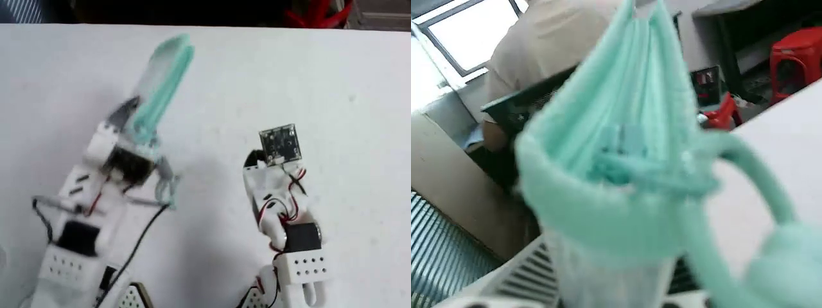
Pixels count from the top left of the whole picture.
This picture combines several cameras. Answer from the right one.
Operator: Looking at this photo, what's the depth of the red stool near (796, 54)?
[a] 62 centimetres
[b] 184 centimetres
[c] 107 centimetres
[d] 36 centimetres
Robot: b
Operator: Which is farther away in this picture, pixel (450, 283) or pixel (455, 45)?
[a] pixel (450, 283)
[b] pixel (455, 45)
Robot: b
Operator: Let me know the depth of pixel (488, 216).
[a] 119 centimetres
[b] 16 centimetres
[c] 61 centimetres
[d] 31 centimetres
Robot: a
Operator: Pixel (734, 185) and pixel (694, 51): which one is nearer to the camera?
[a] pixel (694, 51)
[b] pixel (734, 185)
Robot: b
Operator: Checking: how far is pixel (437, 122) from my camera right now?
[a] 135 centimetres
[b] 80 centimetres
Robot: a
Operator: What's the spatial distance between pixel (455, 45) and the red stool near (796, 54)?
[a] 217 centimetres
[b] 127 centimetres
[c] 370 centimetres
Robot: a
Operator: Can you tell if pixel (788, 40) is more than 100 centimetres away from the camera?
[a] Yes
[b] No
Robot: a
